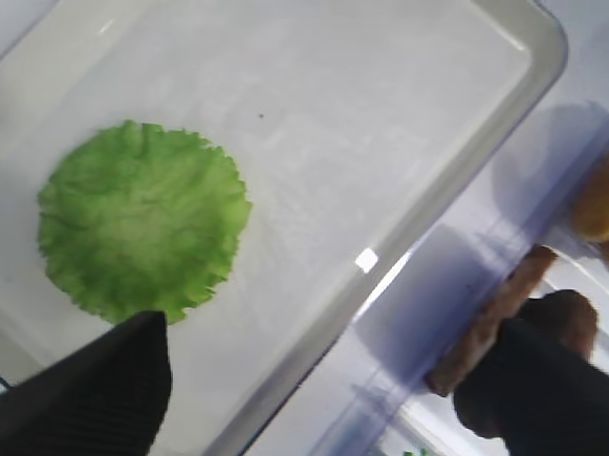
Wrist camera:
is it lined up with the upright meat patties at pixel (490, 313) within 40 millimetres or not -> no
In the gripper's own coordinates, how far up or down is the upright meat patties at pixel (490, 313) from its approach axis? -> 50 millimetres down
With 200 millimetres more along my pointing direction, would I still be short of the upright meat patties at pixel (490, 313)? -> no
